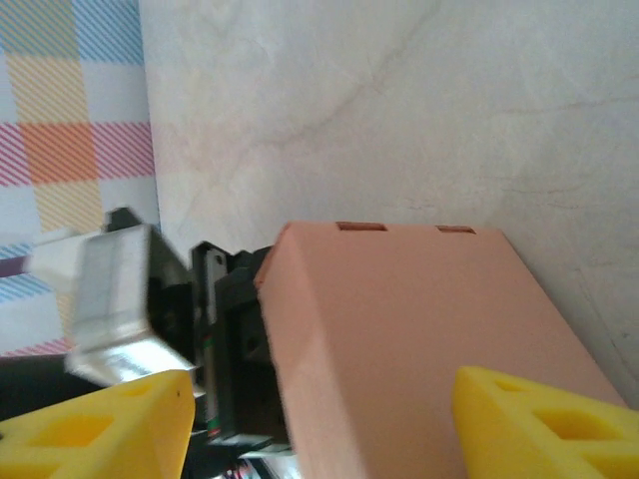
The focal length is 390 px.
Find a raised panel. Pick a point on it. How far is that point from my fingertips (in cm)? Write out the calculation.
Where the fingertips would meet: at (321, 388), depth ≈ 9.3 cm
Raised panel: at (410, 329), depth ≈ 11.5 cm
Ahead = object depth − fingertip depth = 11.5 − 9.3 = 2.2 cm
Right of the fingertips ≈ 2.7 cm
Down from the fingertips ≈ -0.9 cm
Total distance = √(ahead² + right² + down²) = √(2.2² + 2.7² + (-0.9)²) = 3.6 cm
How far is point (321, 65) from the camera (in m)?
0.247
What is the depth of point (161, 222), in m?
0.633
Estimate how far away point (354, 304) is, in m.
0.114
